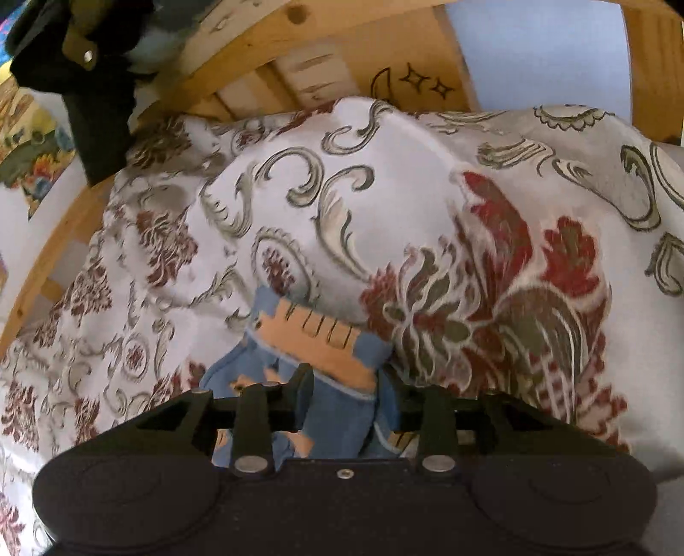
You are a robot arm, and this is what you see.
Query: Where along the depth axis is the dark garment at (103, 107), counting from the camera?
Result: 36 cm
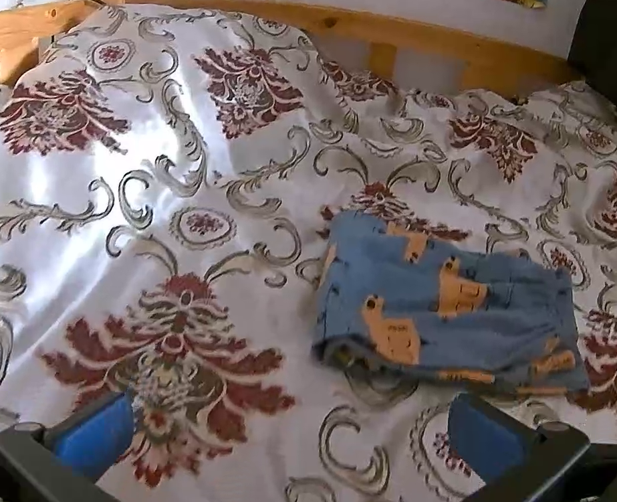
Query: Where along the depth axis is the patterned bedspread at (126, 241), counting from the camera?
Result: 41 cm
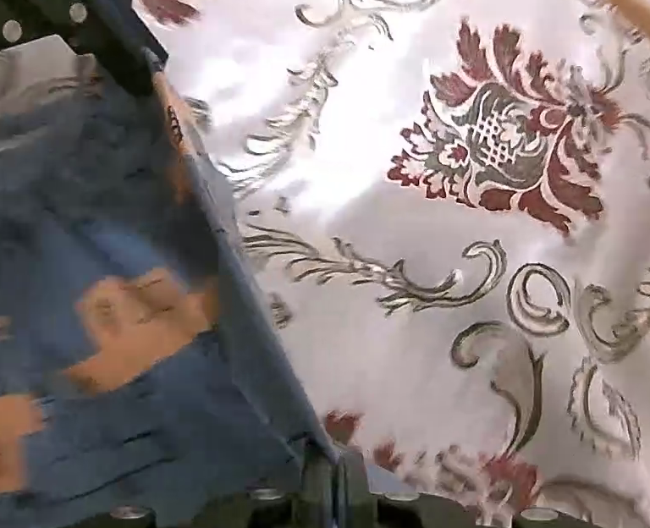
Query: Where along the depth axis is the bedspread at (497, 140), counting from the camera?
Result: 40 cm
